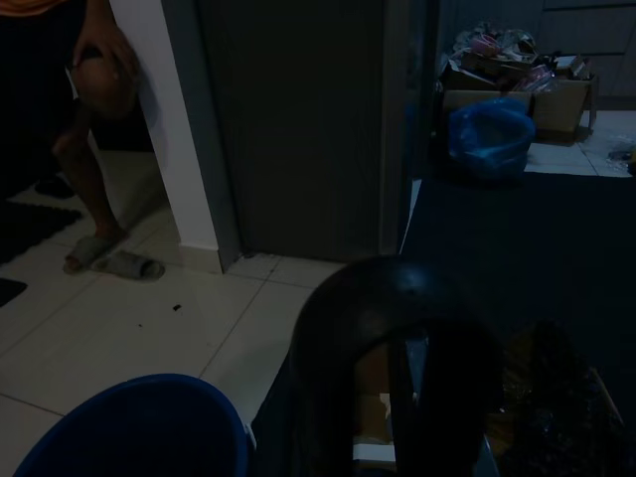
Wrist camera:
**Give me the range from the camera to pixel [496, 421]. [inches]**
About 25.1 in

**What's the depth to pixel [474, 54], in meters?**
About 1.678 m

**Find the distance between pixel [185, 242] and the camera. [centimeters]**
About 126.1 cm

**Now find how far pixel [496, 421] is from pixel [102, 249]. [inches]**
About 51.6 in

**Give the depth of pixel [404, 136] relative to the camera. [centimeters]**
About 100.4 cm

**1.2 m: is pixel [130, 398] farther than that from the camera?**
No

